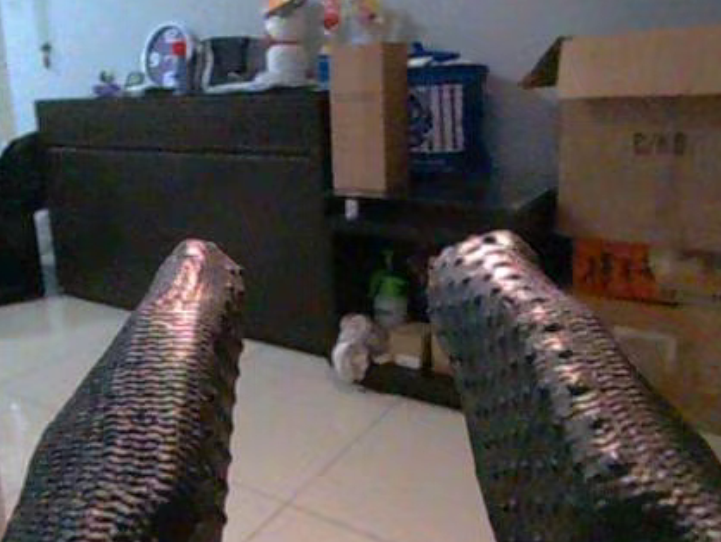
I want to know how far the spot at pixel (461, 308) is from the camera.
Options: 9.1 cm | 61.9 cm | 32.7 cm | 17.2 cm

9.1 cm

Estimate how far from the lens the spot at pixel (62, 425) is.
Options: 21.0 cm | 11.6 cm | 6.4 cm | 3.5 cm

6.4 cm

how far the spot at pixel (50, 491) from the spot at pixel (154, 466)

0.9 cm

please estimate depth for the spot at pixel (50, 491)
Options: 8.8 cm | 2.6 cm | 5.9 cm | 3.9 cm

5.9 cm

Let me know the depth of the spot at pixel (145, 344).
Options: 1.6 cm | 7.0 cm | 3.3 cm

7.0 cm

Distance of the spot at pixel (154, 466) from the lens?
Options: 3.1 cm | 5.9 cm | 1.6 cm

5.9 cm

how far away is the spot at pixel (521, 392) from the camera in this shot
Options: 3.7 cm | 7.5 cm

7.5 cm

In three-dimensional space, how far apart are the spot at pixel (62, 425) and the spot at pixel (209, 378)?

1.4 cm

